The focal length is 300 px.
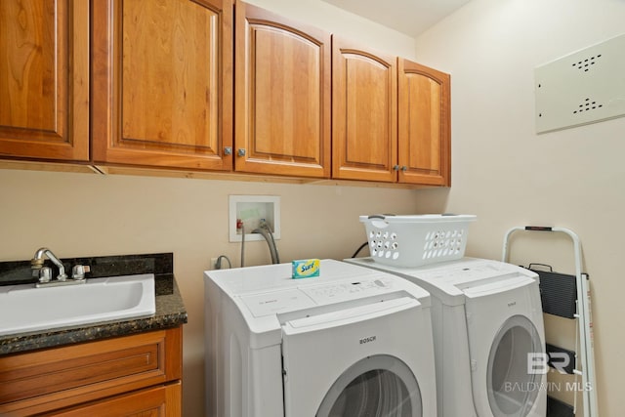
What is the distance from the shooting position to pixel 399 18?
2.08 metres

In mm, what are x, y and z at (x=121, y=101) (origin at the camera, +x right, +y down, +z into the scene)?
(-689, -388, 1101)

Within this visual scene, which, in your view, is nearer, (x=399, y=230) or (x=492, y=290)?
(x=492, y=290)

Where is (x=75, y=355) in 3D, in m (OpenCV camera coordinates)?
(-0.64, 0.40, 0.82)

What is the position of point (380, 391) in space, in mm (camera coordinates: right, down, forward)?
(229, 616, 1028)

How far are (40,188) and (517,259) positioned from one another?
2362mm

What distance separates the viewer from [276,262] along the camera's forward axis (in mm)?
1685

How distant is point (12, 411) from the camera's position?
0.76 m

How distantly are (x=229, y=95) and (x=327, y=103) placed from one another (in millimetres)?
502

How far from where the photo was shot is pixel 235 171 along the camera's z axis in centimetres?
132

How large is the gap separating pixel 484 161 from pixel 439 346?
3.94 feet

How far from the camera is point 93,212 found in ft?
4.47

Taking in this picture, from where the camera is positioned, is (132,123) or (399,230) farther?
(399,230)

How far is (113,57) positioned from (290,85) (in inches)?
27.6

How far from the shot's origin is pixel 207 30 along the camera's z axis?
4.09 ft

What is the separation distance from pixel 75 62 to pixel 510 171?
2.07m

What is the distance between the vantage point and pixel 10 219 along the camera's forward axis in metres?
1.22

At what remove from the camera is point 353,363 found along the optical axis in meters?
0.92

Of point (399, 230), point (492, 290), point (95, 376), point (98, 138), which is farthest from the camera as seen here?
point (399, 230)

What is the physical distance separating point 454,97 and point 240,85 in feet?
4.83

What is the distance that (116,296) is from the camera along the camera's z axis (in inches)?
49.3

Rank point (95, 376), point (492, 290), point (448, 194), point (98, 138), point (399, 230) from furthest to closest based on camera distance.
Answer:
1. point (448, 194)
2. point (399, 230)
3. point (492, 290)
4. point (98, 138)
5. point (95, 376)

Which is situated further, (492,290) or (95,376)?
(492,290)
